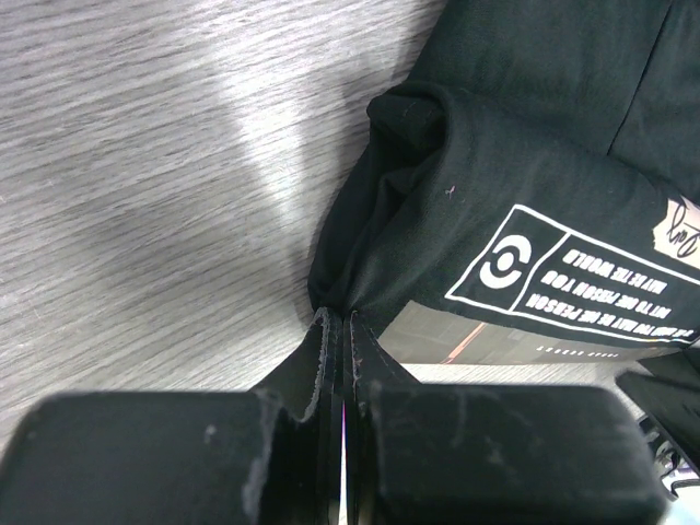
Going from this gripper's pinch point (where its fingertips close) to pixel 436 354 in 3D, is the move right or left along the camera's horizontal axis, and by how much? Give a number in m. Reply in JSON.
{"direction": "right", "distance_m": 0.038}

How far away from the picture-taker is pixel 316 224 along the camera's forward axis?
0.142 metres

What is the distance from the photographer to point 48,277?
111 millimetres

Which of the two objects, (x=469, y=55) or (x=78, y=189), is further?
(x=469, y=55)

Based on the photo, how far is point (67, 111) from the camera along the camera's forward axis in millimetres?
99

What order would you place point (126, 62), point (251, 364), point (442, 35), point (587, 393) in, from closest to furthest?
point (587, 393), point (126, 62), point (442, 35), point (251, 364)

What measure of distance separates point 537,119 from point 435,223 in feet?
0.236

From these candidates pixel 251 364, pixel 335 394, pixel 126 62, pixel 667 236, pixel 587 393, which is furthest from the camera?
pixel 667 236

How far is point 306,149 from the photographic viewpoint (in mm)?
130

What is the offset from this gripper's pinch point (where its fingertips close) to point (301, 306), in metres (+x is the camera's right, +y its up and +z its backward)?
(-0.014, 0.003, -0.004)

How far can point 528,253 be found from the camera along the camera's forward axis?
0.150 m

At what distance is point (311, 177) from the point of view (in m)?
0.134

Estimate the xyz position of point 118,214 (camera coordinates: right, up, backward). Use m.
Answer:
(-0.062, 0.013, -0.113)

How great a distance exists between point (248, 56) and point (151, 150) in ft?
0.116

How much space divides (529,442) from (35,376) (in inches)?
5.40

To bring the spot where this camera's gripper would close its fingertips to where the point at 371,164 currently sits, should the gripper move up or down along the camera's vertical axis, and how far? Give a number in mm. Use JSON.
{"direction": "up", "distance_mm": 49}

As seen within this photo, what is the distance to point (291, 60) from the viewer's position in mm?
117

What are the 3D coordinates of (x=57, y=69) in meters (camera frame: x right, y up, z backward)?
(-0.066, 0.044, -0.095)

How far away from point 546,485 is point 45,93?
0.119 meters

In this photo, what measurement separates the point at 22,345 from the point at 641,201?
8.30 inches

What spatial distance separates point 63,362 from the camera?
12.2 cm

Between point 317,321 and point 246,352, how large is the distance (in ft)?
0.129

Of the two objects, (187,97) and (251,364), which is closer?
(187,97)

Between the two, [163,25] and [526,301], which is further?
[526,301]

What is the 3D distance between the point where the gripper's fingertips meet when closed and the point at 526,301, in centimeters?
7.2

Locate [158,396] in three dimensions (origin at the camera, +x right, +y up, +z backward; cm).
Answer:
(-1.5, -1.0, -3.4)

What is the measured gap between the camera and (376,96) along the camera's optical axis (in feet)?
0.436
